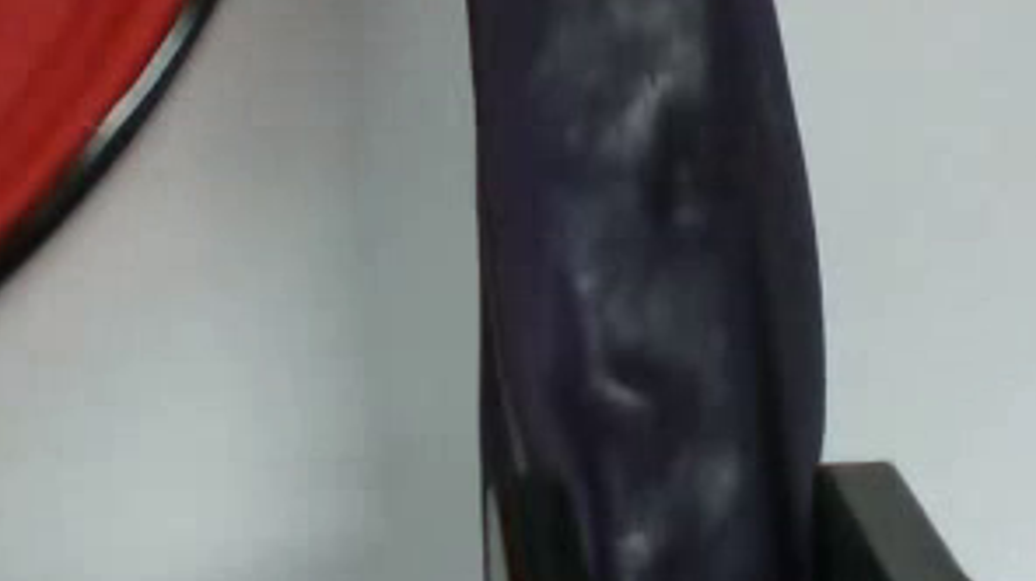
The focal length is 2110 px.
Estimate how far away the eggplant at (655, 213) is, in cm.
20.5
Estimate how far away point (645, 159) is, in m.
0.196
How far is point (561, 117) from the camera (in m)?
0.198
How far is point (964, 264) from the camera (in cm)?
28.2
